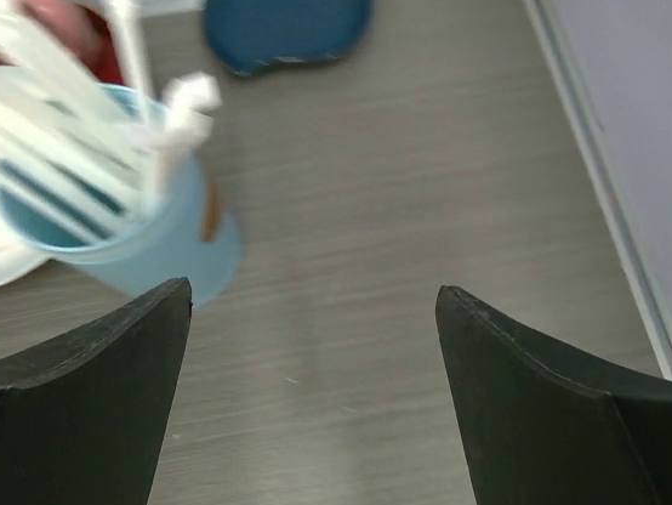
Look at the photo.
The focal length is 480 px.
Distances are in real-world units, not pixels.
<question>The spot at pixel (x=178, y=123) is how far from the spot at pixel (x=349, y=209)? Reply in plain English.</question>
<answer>The distance is about 8.8 inches.</answer>
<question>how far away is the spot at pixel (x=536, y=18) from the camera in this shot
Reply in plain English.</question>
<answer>Roughly 18.7 inches from the viewpoint.</answer>
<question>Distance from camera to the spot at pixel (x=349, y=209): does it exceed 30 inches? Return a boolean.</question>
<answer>false</answer>
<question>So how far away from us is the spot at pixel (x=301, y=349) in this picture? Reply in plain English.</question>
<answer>Estimated at 14.8 inches.</answer>
